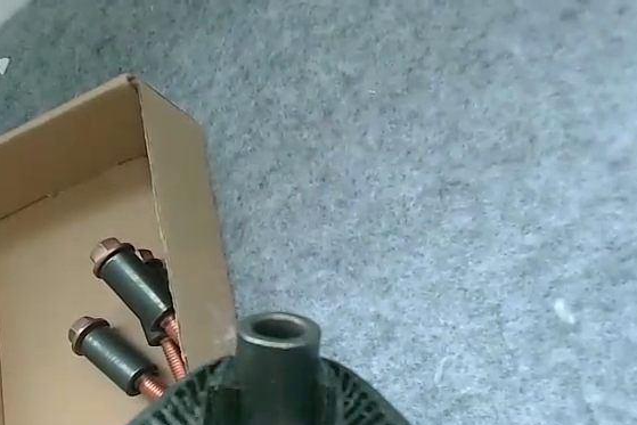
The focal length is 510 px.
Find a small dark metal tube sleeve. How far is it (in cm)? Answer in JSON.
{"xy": [278, 418], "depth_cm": 10.9}
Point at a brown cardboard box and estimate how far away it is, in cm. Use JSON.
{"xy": [108, 165], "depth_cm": 27.2}
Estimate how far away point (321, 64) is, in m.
0.24
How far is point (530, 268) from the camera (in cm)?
19.0
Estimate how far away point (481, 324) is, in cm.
19.4
